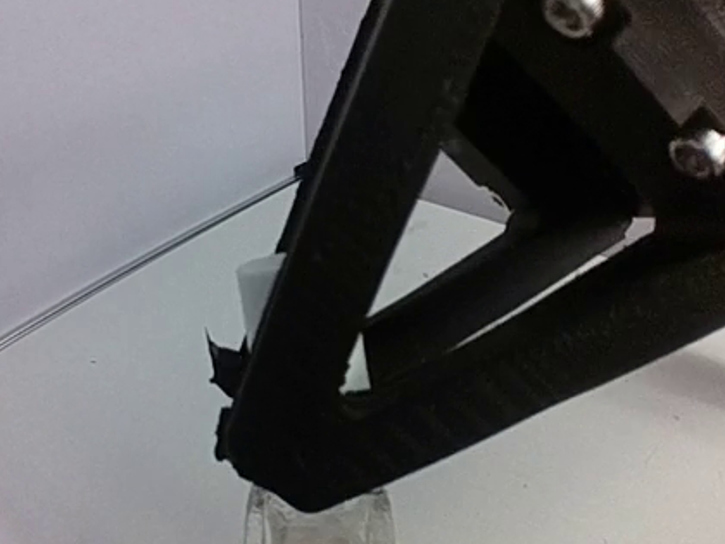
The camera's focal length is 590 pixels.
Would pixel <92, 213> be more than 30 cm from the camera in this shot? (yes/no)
yes
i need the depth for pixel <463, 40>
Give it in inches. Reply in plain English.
The z-distance from the camera to pixel <463, 40> is 2.1 in.
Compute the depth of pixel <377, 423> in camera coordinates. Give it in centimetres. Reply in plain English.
Relative to the camera, pixel <377, 423> sits at a depth of 6.6 cm.
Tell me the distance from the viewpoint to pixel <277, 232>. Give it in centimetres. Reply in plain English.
Pixel <277, 232> lies at roughly 72.0 cm from the camera.
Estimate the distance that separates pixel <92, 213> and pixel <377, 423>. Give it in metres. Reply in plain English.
The straight-line distance between pixel <92, 213> and pixel <377, 423> is 0.654 m.
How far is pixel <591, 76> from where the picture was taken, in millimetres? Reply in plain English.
The estimated depth of pixel <591, 76> from the camera is 59 mm.
